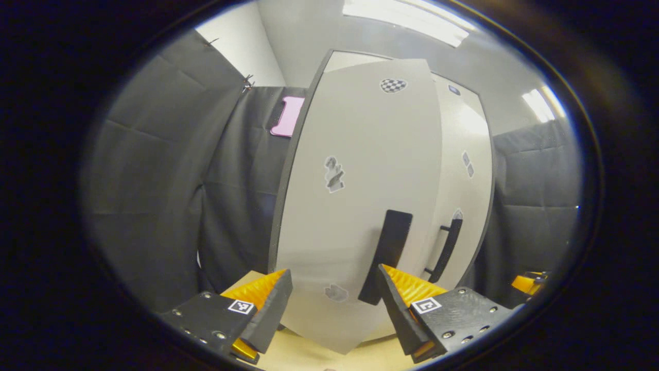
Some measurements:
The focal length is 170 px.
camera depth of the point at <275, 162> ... 0.92 m
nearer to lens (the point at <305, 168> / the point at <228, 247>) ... the point at <305, 168>
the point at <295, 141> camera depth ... 0.33 m
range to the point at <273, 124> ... 0.94 m
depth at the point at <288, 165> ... 0.33 m
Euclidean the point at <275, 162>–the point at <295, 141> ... 0.65 m
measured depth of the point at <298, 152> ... 0.32 m
